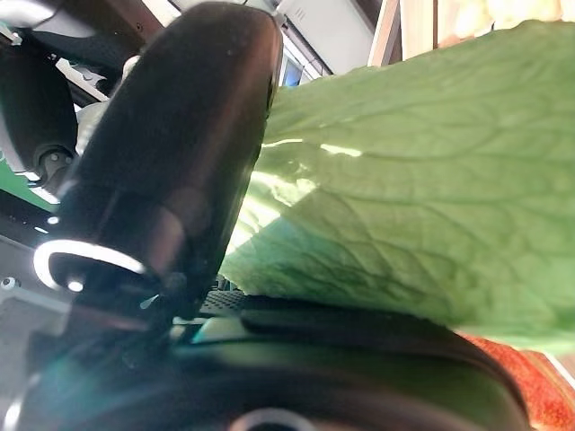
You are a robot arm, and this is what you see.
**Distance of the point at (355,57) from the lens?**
The point at (355,57) sits about 1.502 meters away.

